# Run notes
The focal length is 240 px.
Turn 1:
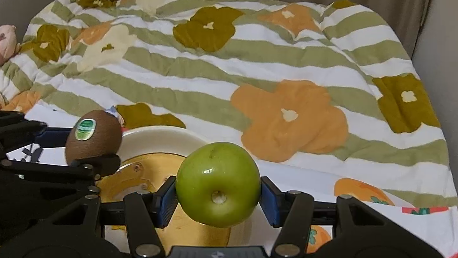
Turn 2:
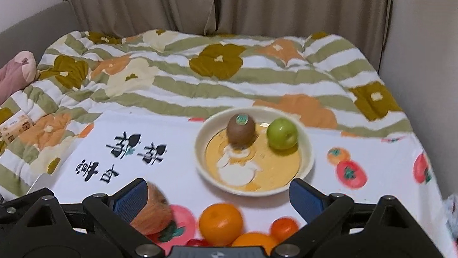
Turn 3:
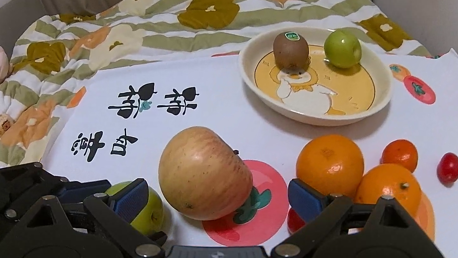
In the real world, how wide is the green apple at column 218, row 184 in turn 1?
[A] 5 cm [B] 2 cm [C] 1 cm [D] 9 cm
A
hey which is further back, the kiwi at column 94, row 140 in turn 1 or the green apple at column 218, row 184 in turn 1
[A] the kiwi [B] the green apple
A
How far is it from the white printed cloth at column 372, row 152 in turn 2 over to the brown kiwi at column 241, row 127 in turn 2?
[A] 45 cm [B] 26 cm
B
